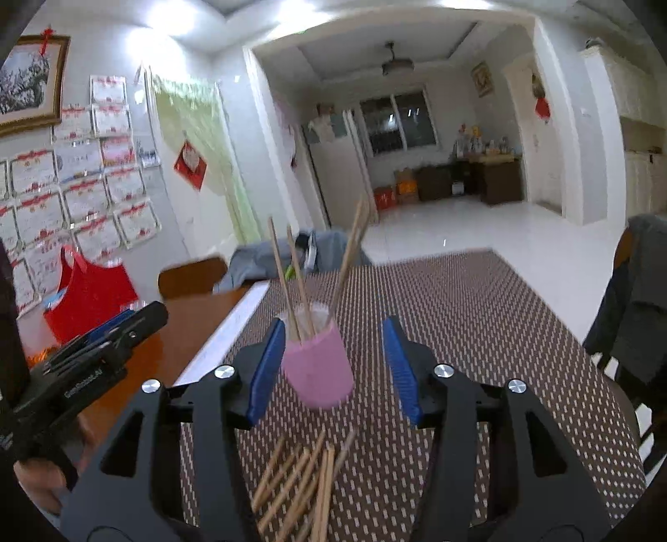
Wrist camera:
Depth check: is the surface at 464,281 in front of the surface at 442,205 from the camera's point of view?
(A) No (B) Yes
=> (B)
depth from camera for the surface at 235,164
(A) 135 cm (B) 213 cm
=> (B)
How far back from the lens is the surface at 215,291?
(A) 80 cm (B) 190 cm (C) 123 cm (D) 294 cm
=> (A)
Work out how far the surface at 255,55 is from the camera's viewpoint.
(A) 907 cm (B) 415 cm (C) 190 cm
=> (C)
How far does the camera sit from the surface at 479,292?
(A) 177 cm (B) 86 cm (C) 41 cm
=> (C)
How long would a straight line from the surface at 464,281 to the surface at 176,440 be?
(A) 29 cm (B) 51 cm
=> (B)
